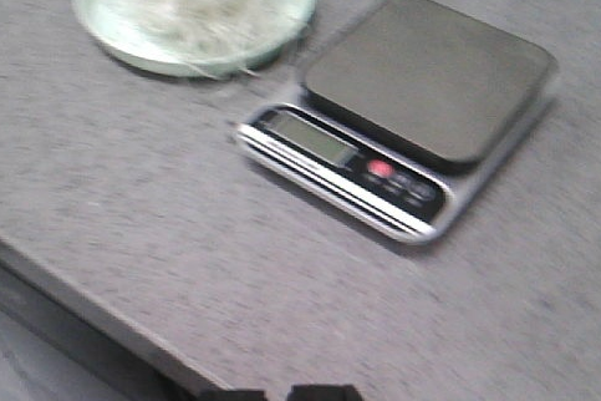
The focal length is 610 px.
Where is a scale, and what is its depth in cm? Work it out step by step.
Position in the image: (401, 118)
Edge pixels: (329, 45), (488, 178)
Span in pixels = √((488 - 329)² + (178 - 45)²) = 207 px
Real span ≈ 14.3 cm
Depth = focal length × real span / span in pixels = 610 × 14.3 / 207 = 42.1 cm
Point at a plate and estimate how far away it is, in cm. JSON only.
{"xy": [108, 23], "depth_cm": 47.7}
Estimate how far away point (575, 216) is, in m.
0.395
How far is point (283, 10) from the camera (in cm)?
47.7
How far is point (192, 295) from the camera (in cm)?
35.0
